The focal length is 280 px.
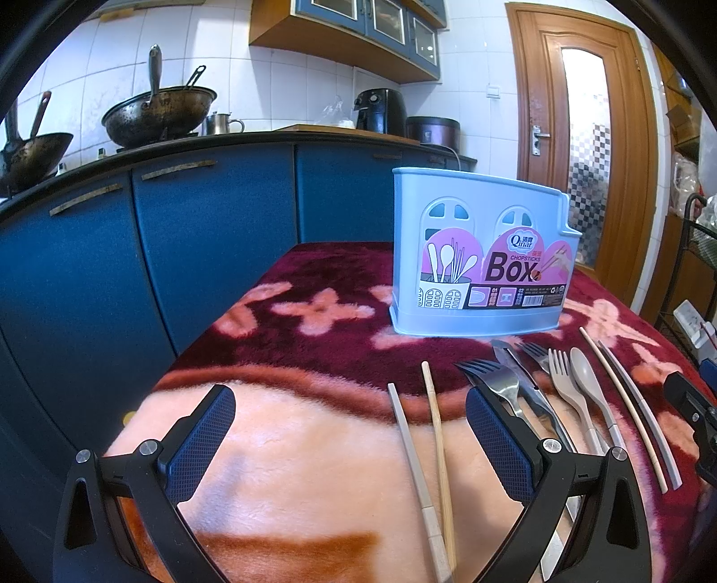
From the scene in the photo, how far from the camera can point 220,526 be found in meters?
0.085

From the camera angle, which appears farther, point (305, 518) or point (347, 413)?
point (347, 413)

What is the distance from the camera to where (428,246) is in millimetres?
202

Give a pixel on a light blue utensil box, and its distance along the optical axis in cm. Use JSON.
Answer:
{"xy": [480, 256], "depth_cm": 19.9}

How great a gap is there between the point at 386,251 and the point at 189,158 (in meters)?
0.413

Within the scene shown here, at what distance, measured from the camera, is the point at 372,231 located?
0.889m

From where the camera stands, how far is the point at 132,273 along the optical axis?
0.394 m

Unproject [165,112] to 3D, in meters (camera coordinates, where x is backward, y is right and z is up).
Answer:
(-0.402, -0.430, 0.446)

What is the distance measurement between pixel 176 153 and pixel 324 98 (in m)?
1.028

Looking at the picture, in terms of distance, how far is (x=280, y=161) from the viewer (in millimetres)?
558

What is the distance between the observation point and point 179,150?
379 mm

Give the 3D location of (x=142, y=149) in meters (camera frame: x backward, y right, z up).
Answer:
(-0.322, -0.373, 0.279)

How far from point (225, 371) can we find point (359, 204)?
0.725 metres

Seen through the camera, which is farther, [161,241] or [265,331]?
[161,241]

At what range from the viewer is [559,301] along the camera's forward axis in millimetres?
225

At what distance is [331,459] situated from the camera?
125 millimetres

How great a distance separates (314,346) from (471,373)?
0.391 feet

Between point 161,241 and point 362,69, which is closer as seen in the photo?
point 161,241

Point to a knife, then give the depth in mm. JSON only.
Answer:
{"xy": [528, 387], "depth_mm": 155}
